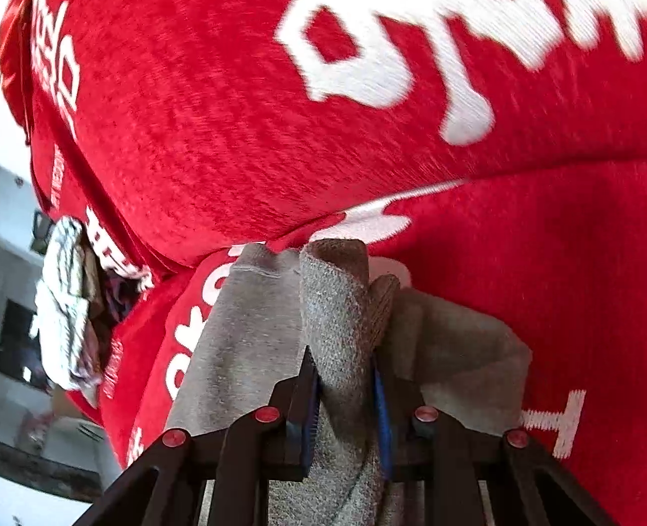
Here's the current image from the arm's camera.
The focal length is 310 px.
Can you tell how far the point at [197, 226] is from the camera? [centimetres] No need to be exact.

32 centimetres.

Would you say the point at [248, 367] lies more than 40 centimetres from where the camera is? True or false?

False.

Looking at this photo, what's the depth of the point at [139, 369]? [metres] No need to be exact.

0.53 metres.

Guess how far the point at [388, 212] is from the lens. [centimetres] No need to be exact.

23 centimetres.

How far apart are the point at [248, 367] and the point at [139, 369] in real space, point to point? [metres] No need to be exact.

0.52 metres.

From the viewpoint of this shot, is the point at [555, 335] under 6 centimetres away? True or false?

False.

